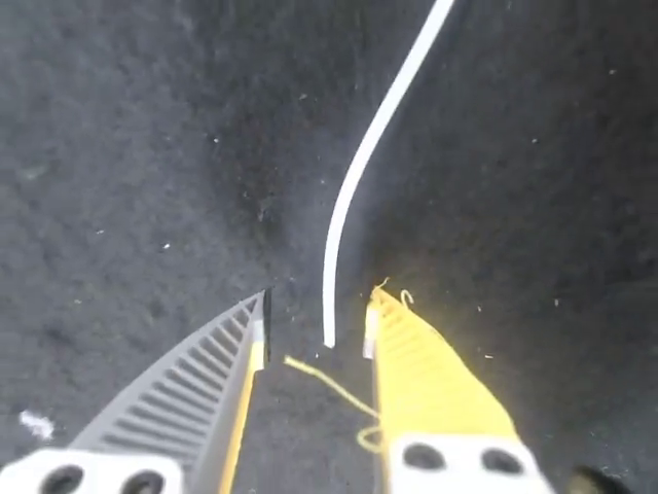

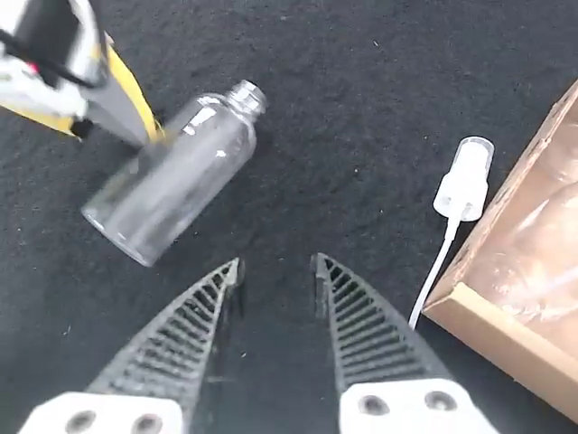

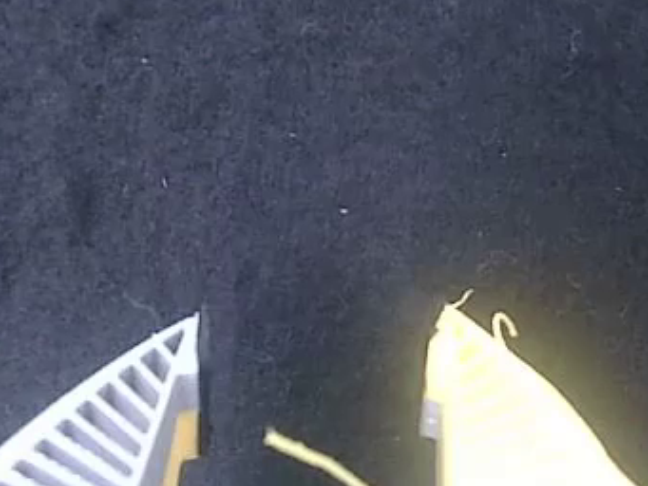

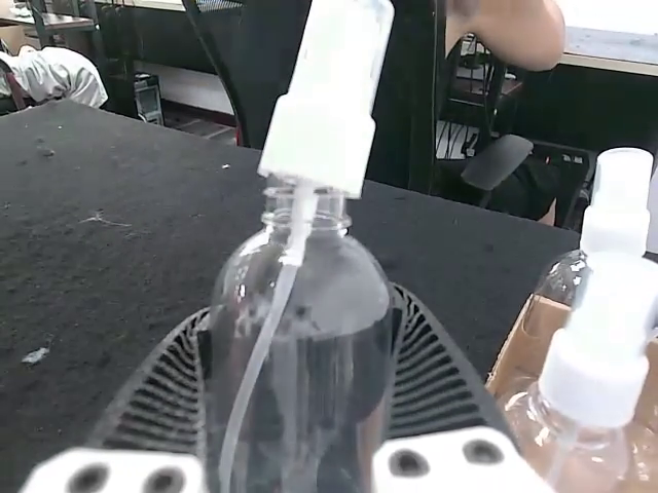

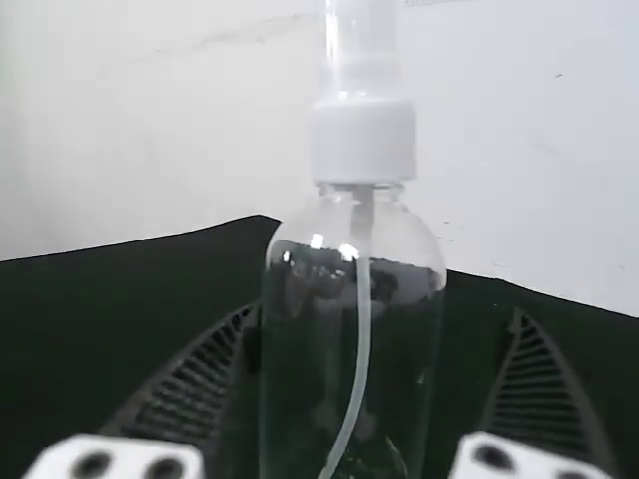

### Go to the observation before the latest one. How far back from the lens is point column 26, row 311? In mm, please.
290 mm.

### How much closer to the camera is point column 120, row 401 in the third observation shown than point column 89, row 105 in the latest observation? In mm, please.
655 mm.

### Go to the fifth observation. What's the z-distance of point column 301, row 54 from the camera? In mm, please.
467 mm.

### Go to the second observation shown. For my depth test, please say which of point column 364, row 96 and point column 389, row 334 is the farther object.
Point column 364, row 96.

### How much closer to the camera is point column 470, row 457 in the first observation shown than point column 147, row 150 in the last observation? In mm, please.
613 mm.

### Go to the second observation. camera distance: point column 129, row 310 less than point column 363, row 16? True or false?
True.

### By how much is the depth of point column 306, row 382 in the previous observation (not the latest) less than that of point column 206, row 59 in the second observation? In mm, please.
159 mm.

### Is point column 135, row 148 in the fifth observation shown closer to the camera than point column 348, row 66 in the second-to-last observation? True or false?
False.

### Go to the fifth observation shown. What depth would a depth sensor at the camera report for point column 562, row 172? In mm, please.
336 mm.

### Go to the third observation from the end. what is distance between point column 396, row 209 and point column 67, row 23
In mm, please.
74 mm.

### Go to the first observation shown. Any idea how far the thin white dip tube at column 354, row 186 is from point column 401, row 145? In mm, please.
16 mm.

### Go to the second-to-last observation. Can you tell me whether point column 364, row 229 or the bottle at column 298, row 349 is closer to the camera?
The bottle at column 298, row 349.

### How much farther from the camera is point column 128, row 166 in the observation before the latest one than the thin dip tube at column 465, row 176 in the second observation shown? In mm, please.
275 mm.

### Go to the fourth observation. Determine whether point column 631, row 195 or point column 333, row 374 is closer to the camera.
Point column 333, row 374.

